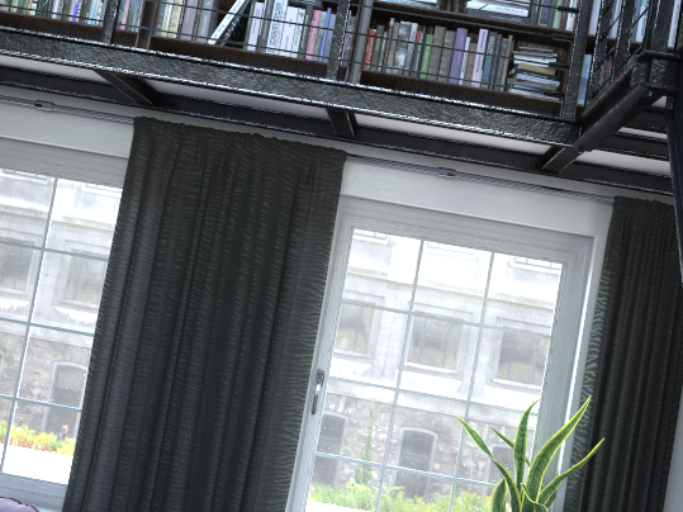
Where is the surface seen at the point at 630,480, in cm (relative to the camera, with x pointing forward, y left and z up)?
(471, -120, -94)

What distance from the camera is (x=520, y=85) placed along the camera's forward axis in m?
4.63

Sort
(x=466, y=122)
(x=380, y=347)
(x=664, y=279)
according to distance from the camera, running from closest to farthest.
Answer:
(x=466, y=122), (x=664, y=279), (x=380, y=347)

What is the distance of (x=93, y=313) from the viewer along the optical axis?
5.11 metres

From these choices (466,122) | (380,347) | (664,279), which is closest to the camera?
(466,122)

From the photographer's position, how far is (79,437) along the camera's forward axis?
4888 mm

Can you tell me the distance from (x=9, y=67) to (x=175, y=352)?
57.5 inches

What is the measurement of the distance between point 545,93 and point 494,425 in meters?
1.68

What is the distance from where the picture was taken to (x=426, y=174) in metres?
4.90

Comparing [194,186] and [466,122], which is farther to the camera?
[194,186]

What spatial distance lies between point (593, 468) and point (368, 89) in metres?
1.89

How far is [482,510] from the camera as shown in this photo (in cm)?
498

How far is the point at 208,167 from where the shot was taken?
4838mm

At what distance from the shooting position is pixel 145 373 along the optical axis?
15.8 ft

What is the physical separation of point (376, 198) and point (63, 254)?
4.75 ft

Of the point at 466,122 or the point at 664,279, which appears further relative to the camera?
the point at 664,279

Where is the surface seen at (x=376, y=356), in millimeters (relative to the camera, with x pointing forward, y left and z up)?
(5029, -158, -448)

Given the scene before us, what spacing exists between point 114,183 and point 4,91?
633 mm

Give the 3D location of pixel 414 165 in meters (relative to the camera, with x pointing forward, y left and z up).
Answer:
(4.83, -0.32, 0.39)

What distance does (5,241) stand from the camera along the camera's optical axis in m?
5.12

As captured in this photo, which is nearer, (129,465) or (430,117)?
(430,117)

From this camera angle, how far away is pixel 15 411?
511cm

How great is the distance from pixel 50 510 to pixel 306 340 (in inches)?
54.7
